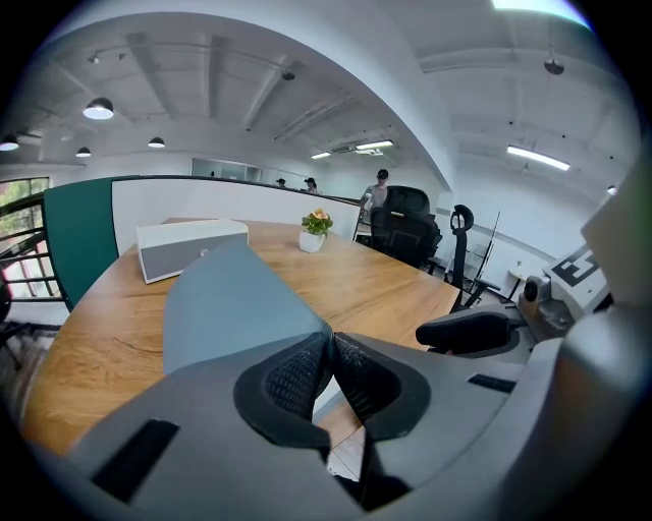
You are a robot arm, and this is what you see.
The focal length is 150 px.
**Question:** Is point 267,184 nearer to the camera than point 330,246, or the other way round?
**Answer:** point 330,246

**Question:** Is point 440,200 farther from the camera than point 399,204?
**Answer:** yes

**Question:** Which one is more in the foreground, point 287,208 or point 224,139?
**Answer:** point 287,208

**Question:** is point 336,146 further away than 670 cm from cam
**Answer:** no

